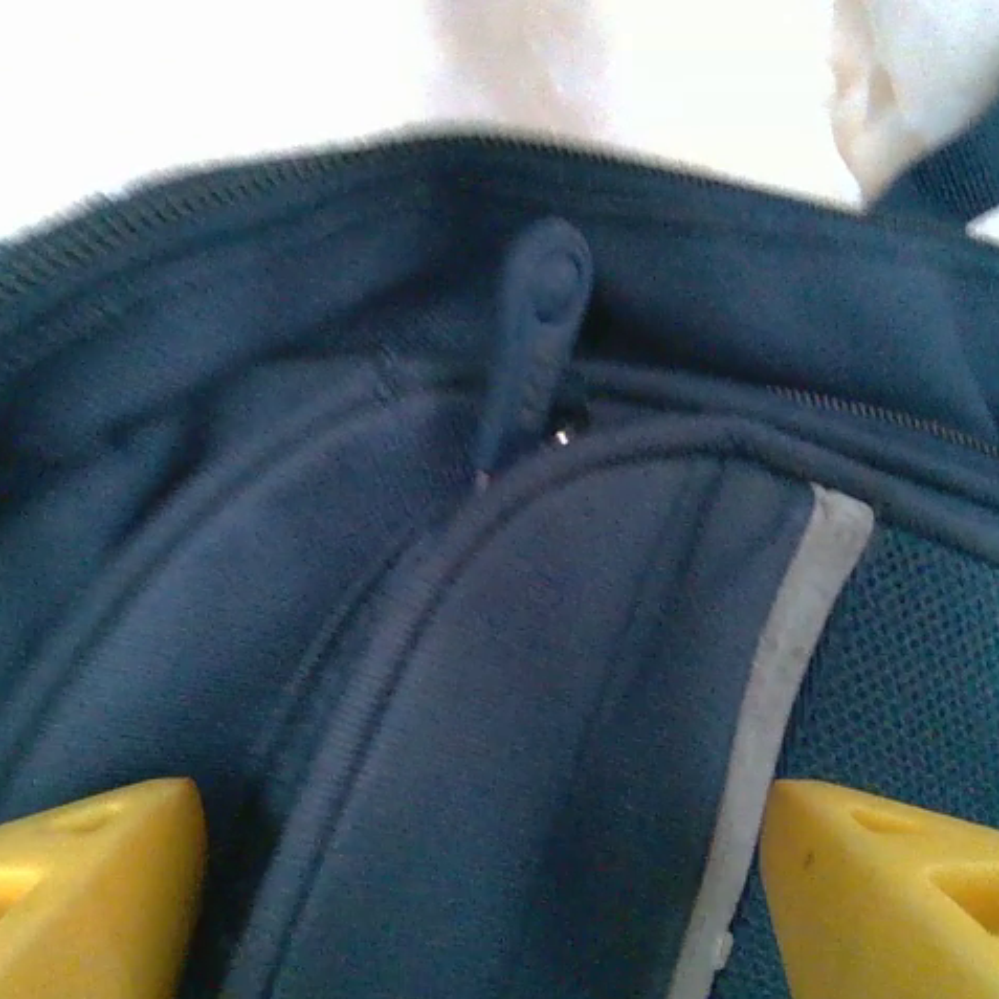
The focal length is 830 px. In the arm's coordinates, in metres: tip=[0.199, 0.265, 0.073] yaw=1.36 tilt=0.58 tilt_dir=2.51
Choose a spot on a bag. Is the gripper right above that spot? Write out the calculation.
Bag: at (447, 606)
Going straight down, the gripper lands at: (482, 817)
Offset right in the image ≈ -0.004 m
Offset up in the image ≈ 0.025 m
Image right, in the arm's axes = (cos(yaw), sin(yaw)) = (cos(1.36), sin(1.36)) = (0.209, 0.978)
Image up, in the arm's axes = (-sin(yaw), cos(yaw)) = (-0.978, 0.209)
Move = offset right × image right + offset up × image up = -0.004 × (0.209, 0.978) + 0.025 × (-0.978, 0.209) = (-0.025, 0.001) m
Goal = tip + move = (0.199, 0.265) + (-0.025, 0.001) = (0.174, 0.266) m
Length of the move = √((-0.025)² + 0.001²) = 0.025 m
Lined up (within 0.02 m)? 0.025 ≥ 0.02, so no
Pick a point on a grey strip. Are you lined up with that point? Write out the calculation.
Grey strip: at (838, 533)
Going straight down, the gripper lands at: (482, 817)
Offset right in the image ≈ 0.049 m
Offset up in the image ≈ 0.033 m
Image right, in the arm's axes = (cos(yaw), sin(yaw)) = (cos(1.36), sin(1.36)) = (0.209, 0.978)
Image up, in the arm's axes = (-sin(yaw), cos(yaw)) = (-0.978, 0.209)
Move = offset right × image right + offset up × image up = 0.049 × (0.209, 0.978) + 0.033 × (-0.978, 0.209) = (-0.022, 0.055) m
Goal = tip + move = (0.199, 0.265) + (-0.022, 0.055) = (0.177, 0.320) m
Length of the move = √((-0.022)² + 0.055²) = 0.059 m
Lined up (within 0.02 m)? 0.059 ≥ 0.02, so no
